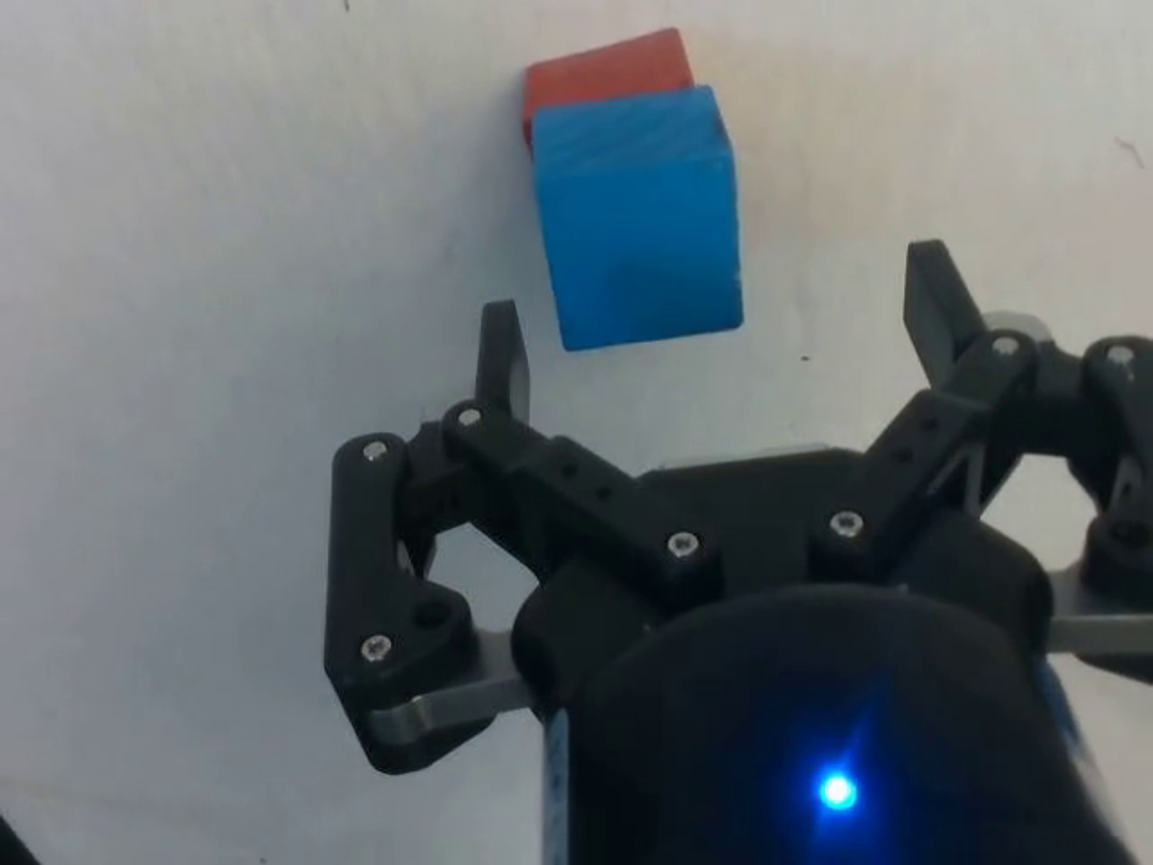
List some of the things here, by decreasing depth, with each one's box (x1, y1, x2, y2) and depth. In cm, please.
1. red wooden block: [522, 29, 694, 151], 31.4 cm
2. blue wooden block: [533, 86, 742, 350], 26.6 cm

